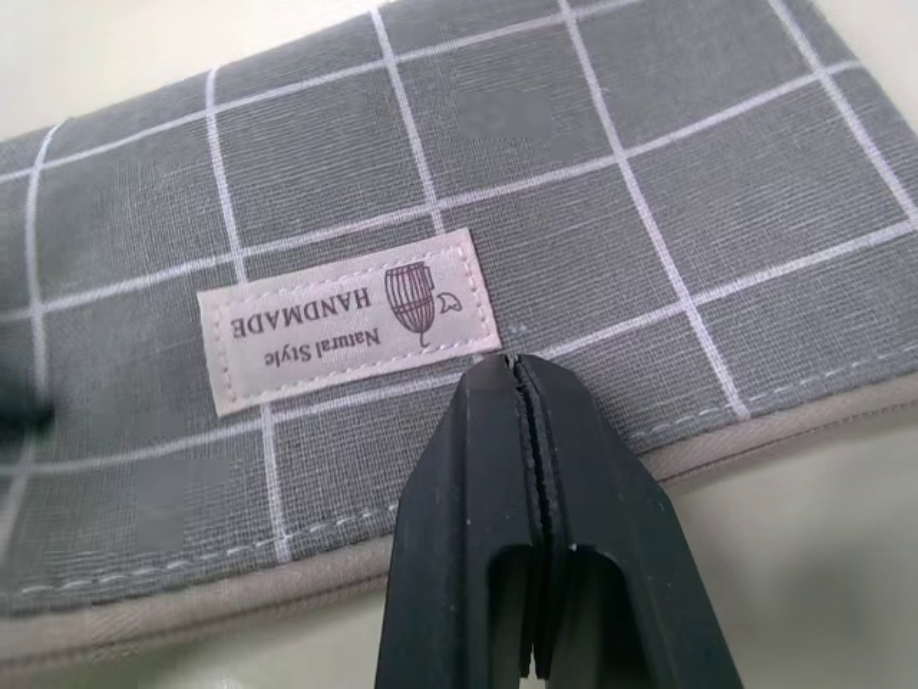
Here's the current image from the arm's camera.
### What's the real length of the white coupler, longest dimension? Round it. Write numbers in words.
Not in frame

### Find the white label and give the pixel.
[344, 319]

